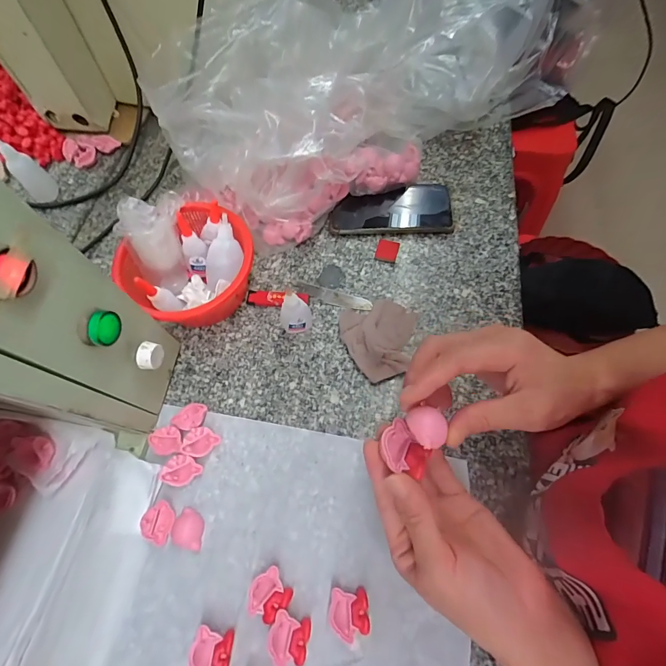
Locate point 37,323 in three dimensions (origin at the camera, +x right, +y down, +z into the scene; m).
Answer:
(-0.190, -0.006, 0.233)

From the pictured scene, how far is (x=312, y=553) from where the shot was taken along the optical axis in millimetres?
334

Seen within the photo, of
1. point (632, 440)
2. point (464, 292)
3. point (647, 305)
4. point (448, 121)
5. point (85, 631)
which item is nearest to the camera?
point (632, 440)

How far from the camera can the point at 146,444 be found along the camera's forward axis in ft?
1.214

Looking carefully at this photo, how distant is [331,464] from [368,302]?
0.191 meters

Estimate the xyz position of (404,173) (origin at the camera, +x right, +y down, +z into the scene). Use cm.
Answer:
(9.5, -21.4, 48.8)

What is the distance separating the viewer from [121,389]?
329 millimetres

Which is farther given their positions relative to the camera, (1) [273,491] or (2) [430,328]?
(2) [430,328]

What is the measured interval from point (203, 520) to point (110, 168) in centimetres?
53.0

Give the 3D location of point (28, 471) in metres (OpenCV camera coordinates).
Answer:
(-0.281, 0.128, 0.335)

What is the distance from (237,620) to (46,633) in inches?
6.32

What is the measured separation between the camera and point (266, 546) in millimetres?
337

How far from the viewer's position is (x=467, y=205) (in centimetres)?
50.0

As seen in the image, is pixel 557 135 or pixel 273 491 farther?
pixel 557 135

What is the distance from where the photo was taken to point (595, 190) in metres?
1.839

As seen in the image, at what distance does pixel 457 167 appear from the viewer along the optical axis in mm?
530

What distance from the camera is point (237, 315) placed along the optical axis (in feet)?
1.455

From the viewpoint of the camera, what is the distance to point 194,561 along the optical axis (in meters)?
0.337

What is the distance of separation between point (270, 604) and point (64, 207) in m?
0.572

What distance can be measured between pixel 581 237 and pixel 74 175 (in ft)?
7.595

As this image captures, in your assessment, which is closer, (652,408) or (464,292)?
(652,408)

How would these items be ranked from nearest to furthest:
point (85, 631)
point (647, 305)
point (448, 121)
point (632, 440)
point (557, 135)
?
point (632, 440), point (85, 631), point (448, 121), point (647, 305), point (557, 135)

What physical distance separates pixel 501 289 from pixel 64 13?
0.673m
